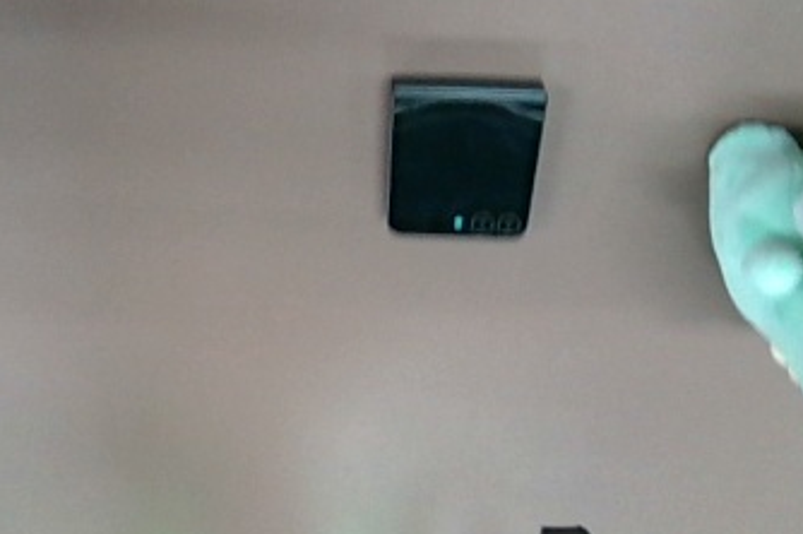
The phone at pixel x=467, y=157 — how wide is it in reality? No need to be exact.
Answer:
71 mm
